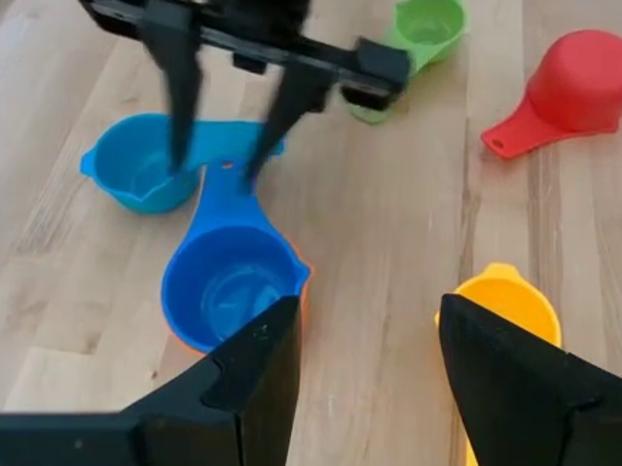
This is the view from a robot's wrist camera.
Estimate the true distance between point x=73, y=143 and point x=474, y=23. 14.7 inches
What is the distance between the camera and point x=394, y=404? 11.0 inches
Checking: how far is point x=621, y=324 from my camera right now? 11.4 inches
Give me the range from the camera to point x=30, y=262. 13.7 inches
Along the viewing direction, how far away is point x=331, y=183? 14.1 inches
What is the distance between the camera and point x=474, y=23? 16.8 inches
